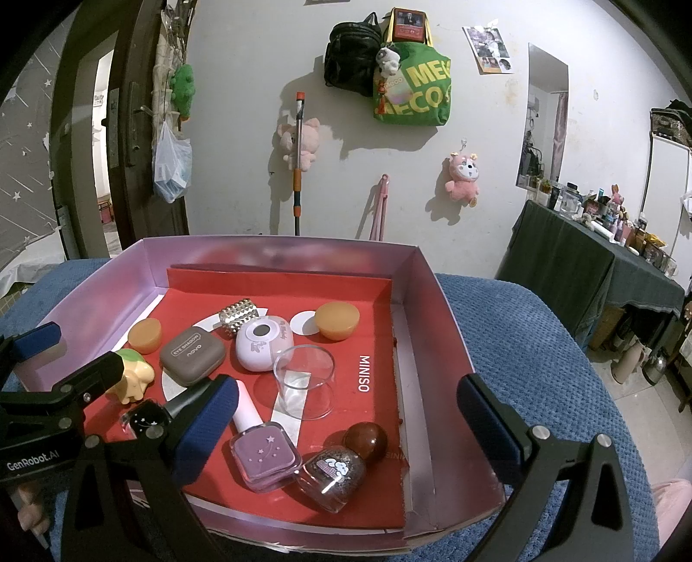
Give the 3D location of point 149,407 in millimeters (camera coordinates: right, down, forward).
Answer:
(-125, 68, 124)

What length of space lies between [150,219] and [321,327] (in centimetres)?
84.8

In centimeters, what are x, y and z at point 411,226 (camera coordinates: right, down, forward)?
(31.8, -35.8, 123.5)

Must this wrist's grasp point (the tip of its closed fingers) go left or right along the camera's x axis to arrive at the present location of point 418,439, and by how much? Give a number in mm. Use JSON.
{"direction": "right", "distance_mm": 45}

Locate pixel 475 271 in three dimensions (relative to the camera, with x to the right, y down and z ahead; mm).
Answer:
(717, -160, 1350)

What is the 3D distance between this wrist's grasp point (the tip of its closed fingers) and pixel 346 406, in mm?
53

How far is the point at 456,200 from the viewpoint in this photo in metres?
1.15

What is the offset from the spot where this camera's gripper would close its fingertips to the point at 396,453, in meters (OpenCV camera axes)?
(0.029, 0.056, 0.010)

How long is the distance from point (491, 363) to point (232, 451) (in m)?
0.21

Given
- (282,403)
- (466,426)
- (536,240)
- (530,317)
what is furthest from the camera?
(536,240)

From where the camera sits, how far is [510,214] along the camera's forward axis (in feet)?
3.77

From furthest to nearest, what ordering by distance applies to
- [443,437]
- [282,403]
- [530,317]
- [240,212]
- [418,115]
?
[240,212] → [418,115] → [530,317] → [282,403] → [443,437]

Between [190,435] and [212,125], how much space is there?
1.41m

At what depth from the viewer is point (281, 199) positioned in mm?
1194

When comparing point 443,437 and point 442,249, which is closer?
point 443,437

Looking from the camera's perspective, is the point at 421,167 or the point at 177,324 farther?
the point at 421,167

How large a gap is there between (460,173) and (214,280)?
1.10m

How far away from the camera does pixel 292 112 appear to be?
3.127 feet

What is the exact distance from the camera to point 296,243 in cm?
24.0

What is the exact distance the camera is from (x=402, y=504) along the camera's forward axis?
0.368 ft

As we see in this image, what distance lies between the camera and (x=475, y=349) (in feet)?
0.74

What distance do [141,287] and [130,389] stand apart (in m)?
0.17

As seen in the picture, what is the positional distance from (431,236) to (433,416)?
1231 mm

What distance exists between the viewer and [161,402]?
0.15 meters

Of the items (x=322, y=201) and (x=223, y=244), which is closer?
(x=223, y=244)

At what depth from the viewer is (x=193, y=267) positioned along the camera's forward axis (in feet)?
0.84

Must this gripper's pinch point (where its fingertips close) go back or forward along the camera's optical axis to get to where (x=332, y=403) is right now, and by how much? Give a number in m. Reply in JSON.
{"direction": "forward", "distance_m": 0.036}
